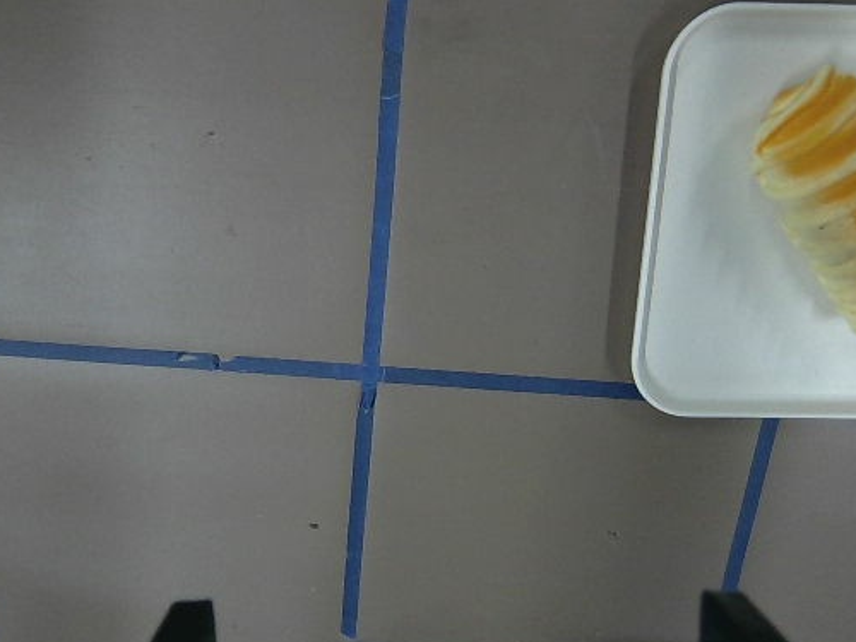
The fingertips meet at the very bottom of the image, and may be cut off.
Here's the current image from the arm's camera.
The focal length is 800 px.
What planar move lines the claw up with the bread seen at (844, 187), no forward motion?
Answer: 8.1 inches to the right and 3.9 inches up.
I'd like to know the vertical offset, gripper frame, from my fingers' line to the plate seen at (742, 334).
Answer: 0.8 inches up.
How far is the bread seen at (844, 187) from where the picture was taken?
Answer: About 15.2 inches.
To get my fingers lined up with the plate seen at (742, 334), which way and how far do I move sideways?
Answer: 7.2 inches to the right.
How far must I push the gripper forward so the fingertips line up with the plate seen at (742, 334)?
Answer: About 11.6 inches.
